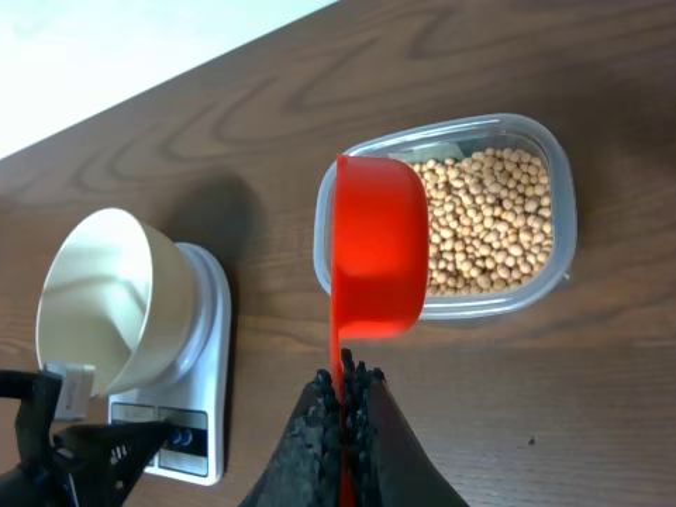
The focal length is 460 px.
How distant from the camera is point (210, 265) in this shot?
0.441 m

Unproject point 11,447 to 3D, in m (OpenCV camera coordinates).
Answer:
(-0.424, 0.252, 0.585)

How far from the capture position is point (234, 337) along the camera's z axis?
431 millimetres

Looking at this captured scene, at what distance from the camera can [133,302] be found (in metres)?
0.456

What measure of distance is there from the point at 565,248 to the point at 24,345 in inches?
27.23

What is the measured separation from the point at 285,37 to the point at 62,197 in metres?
0.421

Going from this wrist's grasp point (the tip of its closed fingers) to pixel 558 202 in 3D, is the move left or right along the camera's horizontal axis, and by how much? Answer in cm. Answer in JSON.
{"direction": "right", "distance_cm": 11.9}

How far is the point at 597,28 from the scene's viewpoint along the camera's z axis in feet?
1.062

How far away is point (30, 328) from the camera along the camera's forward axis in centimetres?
63.3

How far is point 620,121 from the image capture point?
0.301 m

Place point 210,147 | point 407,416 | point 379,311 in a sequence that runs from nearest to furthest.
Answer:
point 379,311, point 407,416, point 210,147

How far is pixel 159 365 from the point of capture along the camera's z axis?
382mm

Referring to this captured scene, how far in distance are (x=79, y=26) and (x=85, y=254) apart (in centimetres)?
27.0

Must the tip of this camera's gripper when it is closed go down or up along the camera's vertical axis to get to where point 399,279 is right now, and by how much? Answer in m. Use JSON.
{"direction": "up", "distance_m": 0.029}

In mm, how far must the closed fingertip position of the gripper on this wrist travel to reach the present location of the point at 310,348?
294

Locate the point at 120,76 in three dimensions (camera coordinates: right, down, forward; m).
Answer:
(-0.286, -0.232, 0.592)

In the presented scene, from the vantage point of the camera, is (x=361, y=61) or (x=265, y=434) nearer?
(x=265, y=434)

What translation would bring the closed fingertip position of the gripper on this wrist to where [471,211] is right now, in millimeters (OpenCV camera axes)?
(83, -60, 187)

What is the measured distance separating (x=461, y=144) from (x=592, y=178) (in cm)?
9.2

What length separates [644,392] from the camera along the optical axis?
261 mm

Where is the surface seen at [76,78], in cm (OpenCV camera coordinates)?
(-34.7, -23.3, 59.7)

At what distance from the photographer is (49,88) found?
0.619 meters

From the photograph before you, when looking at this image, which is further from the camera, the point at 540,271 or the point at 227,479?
the point at 227,479

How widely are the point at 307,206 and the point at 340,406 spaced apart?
13.57 inches

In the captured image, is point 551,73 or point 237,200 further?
point 237,200

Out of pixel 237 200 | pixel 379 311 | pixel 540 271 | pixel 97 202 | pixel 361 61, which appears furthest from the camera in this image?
pixel 97 202

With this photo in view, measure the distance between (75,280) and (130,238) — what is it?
80 mm
